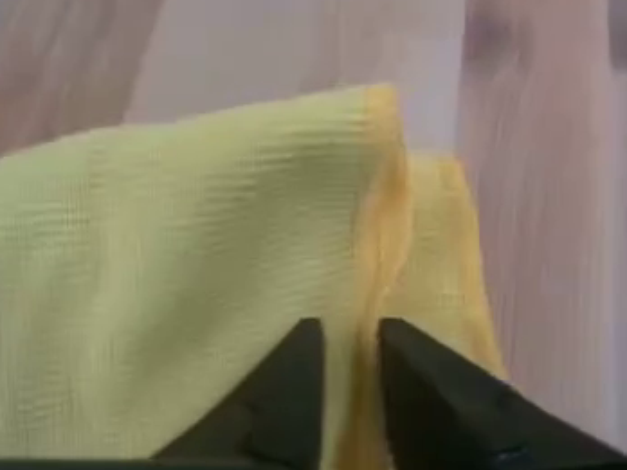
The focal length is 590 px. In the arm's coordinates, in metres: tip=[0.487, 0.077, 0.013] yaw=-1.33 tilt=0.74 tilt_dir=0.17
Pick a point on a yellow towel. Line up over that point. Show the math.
Yellow towel: at (33, 299)
Going straight down, the gripper lands at: (349, 338)
Gap right in the image ≈ -0.062 m
Gap up in the image ≈ 0.009 m
Image right, in the arm's axes = (cos(yaw), sin(yaw)) = (cos(-1.33), sin(-1.33)) = (0.238, -0.971)
Image up, in the arm's axes = (-sin(yaw), cos(yaw)) = (0.971, 0.238)
Move = gap right × image right + gap up × image up = -0.062 × (0.238, -0.971) + 0.009 × (0.971, 0.238) = (-0.006, 0.062) m
New position = tip + move = (0.487, 0.077) + (-0.006, 0.062) = (0.481, 0.139) m
Distance to move = √((-0.006)² + 0.062²) = 0.062 m
Lined up before moving (within 0.02 m)? 0.062 ≥ 0.02, so no
